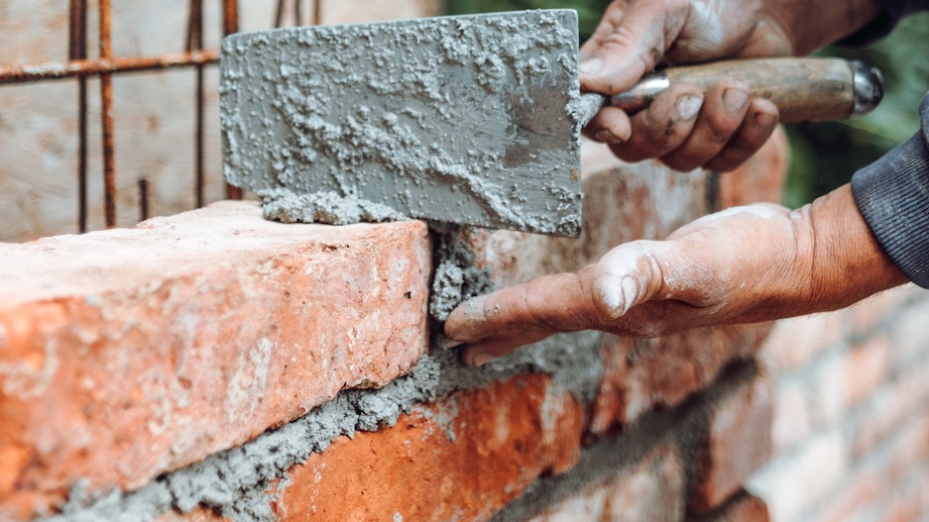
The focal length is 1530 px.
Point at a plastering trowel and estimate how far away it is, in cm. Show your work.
Pixel: (454, 118)
Opposite edges: (222, 130), (876, 88)
Size in pixels = √((876 - 222)² + (130 - 88)²) = 655 px
True size ≈ 29.7 cm
Depth = focal length · true size / size in pixels = 1530 · 29.7 / 655 = 69.4 cm
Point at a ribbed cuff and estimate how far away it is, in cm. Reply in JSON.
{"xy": [924, 219], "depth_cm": 69.1}
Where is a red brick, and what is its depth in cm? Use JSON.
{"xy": [131, 340], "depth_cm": 54.8}
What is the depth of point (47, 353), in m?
0.520
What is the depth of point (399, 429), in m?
0.685
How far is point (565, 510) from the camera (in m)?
0.796
